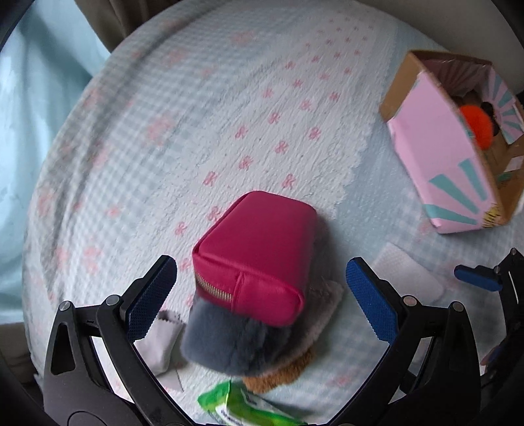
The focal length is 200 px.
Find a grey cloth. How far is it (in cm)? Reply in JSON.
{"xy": [226, 342], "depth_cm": 10.3}
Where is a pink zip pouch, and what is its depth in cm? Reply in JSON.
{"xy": [252, 261], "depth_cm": 10.1}
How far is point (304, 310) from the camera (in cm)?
14.6
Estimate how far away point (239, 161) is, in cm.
20.7
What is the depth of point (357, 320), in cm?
16.0
